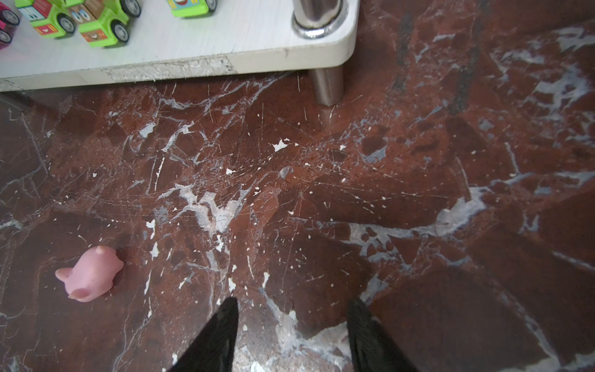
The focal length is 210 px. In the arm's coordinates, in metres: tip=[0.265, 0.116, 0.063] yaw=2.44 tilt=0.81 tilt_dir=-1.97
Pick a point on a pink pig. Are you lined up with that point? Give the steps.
Pink pig: pixel (87, 279)
Where the gripper would land if lowered vertically: (310, 289)
Offset right in the picture ~ -0.181 m
Offset up in the picture ~ 0.003 m
Picture right, in the arm's axes = (cos(yaw), sin(yaw)) = (cos(2.44), sin(2.44)) = (-0.764, 0.645)
Picture up, in the arm's axes = (-sin(yaw), cos(yaw)) = (-0.645, -0.764)
Move = offset right * picture right + offset up * picture up = -0.181 * (-0.764, 0.645) + 0.003 * (-0.645, -0.764) = (0.136, -0.119) m
New position = tip + move = (0.265, 0.116) + (0.136, -0.119) = (0.401, -0.003) m
Length of the move = sqrt(0.136**2 + (-0.119)**2) = 0.181 m
Lined up (within 0.02 m)? 0.181 >= 0.02, so no
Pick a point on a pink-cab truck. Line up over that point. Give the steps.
Pink-cab truck: pixel (46, 13)
Where the gripper would land if lowered vertically: (310, 289)
Offset right in the picture ~ -0.197 m
Offset up in the picture ~ 0.201 m
Picture right, in the arm's axes = (cos(yaw), sin(yaw)) = (cos(2.44), sin(2.44)) = (-0.764, 0.645)
Picture up, in the arm's axes = (-sin(yaw), cos(yaw)) = (-0.645, -0.764)
Move = offset right * picture right + offset up * picture up = -0.197 * (-0.764, 0.645) + 0.201 * (-0.645, -0.764) = (0.021, -0.281) m
New position = tip + move = (0.265, 0.116) + (0.021, -0.281) = (0.286, -0.165) m
Length of the move = sqrt(0.021**2 + (-0.281)**2) = 0.282 m
Lined up before the move (within 0.02 m)? 0.282 >= 0.02, so no
